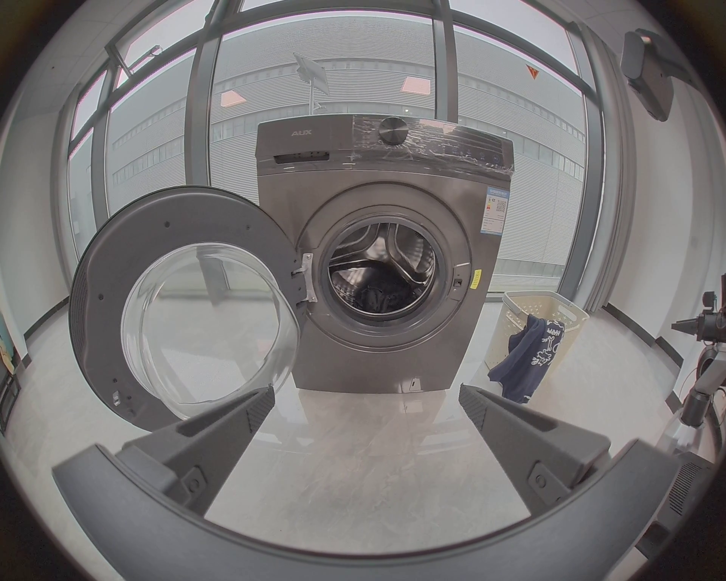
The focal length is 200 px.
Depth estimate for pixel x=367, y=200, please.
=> Approximately 40.4 cm
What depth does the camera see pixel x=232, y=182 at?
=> Approximately 102.0 cm
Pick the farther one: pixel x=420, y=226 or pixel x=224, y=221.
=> Pixel x=420, y=226
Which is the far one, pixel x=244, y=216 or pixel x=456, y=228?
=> Pixel x=456, y=228
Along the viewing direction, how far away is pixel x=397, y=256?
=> Approximately 74.5 cm
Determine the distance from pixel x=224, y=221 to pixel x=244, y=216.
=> Approximately 3.6 cm
